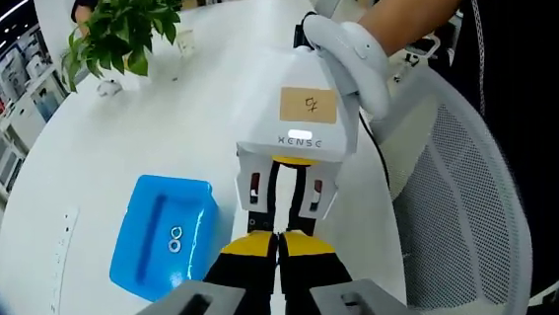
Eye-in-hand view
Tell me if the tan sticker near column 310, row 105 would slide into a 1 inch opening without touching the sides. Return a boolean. true
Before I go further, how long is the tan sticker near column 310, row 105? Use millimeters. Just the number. 25
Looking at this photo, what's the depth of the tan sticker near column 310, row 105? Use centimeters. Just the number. 9.1
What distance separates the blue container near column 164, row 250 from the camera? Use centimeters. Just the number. 23.0
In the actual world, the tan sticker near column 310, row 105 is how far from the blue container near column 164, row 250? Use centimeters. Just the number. 27.8
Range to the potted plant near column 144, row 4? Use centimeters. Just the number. 35.3
